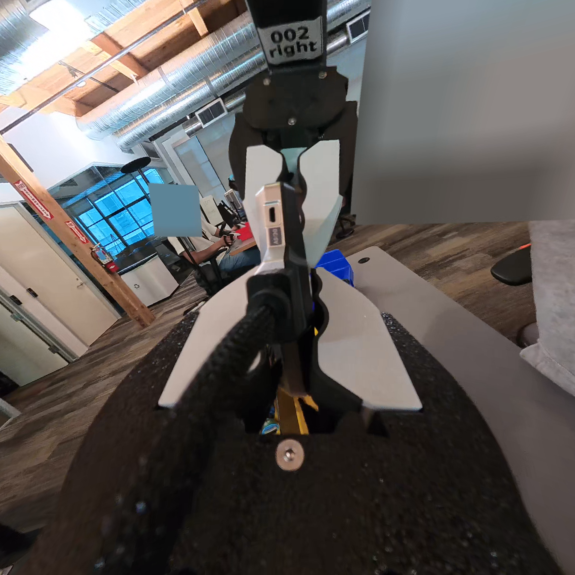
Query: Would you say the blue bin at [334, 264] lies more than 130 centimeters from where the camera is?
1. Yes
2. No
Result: 2
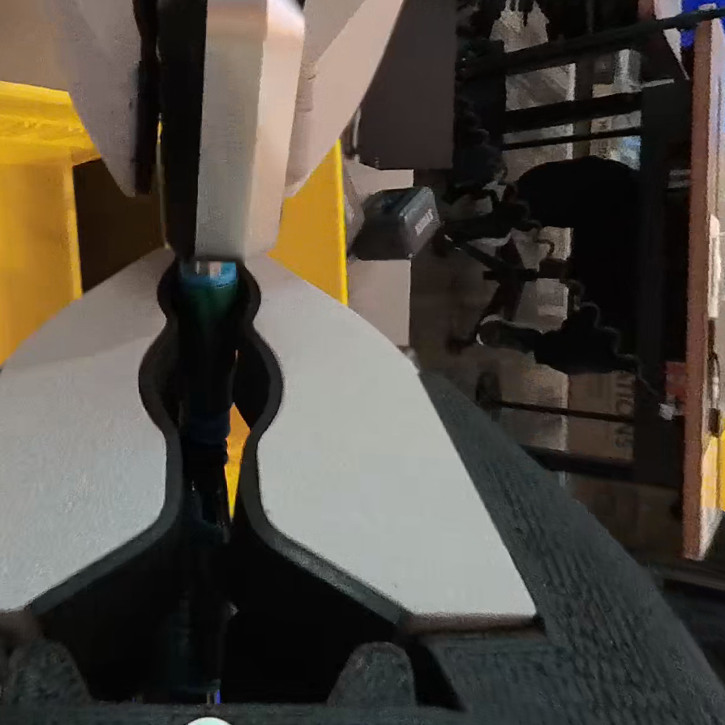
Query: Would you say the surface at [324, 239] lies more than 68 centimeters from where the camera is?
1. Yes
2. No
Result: 2
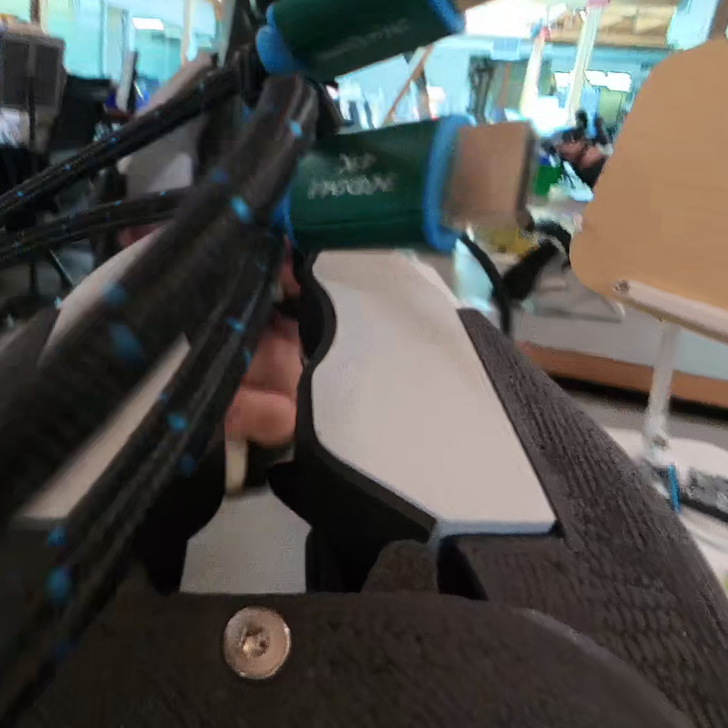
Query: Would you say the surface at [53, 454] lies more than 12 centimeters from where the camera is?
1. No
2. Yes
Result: 1
